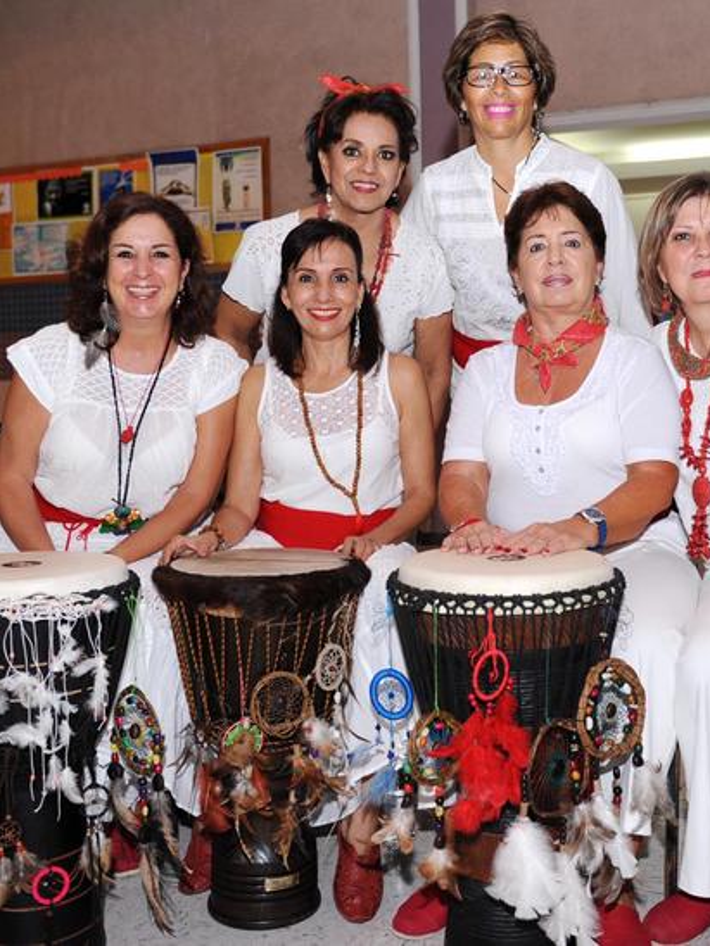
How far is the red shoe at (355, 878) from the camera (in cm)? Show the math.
Edges: (371, 847), (362, 924)
Actual size across the view: about 16.1 cm
Apparent size = sqrt((371 - 362)^2 + (924 - 847)^2) = 78 px
Focal length: about 1210 px
Depth = focal length * actual size / apparent size = 1210 * 16.1 / 78 = 249.8 cm
